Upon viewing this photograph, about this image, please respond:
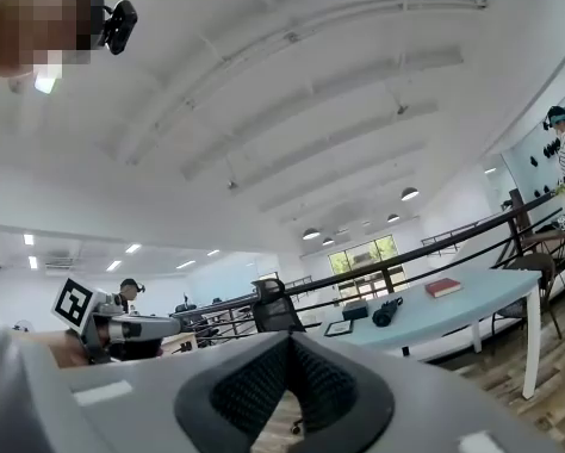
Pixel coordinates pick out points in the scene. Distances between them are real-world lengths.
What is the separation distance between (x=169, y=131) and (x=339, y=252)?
7.194 meters

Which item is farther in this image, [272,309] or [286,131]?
[286,131]

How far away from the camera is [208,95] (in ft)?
6.545

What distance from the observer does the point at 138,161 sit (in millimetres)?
2464

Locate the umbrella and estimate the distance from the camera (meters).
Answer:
(386,311), 0.732 meters

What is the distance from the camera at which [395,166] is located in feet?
16.476

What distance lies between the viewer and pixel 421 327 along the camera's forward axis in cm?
54.4

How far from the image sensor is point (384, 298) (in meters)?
1.187

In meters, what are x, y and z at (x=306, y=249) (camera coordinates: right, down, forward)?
(1.067, 1.009, 7.727)

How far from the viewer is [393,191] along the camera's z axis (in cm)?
624.2

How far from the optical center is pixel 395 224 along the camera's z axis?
700.6cm

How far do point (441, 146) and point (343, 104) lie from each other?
3.079m

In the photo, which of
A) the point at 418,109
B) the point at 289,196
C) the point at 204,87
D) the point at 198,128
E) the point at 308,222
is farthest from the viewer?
the point at 308,222

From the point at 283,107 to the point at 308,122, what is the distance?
68.4cm

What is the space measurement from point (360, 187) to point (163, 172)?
225.57 inches

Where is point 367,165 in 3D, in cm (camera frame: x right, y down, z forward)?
(247.1, -184.2, 487.5)

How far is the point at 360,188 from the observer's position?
6.004m

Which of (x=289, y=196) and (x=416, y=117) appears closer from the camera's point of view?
(x=416, y=117)
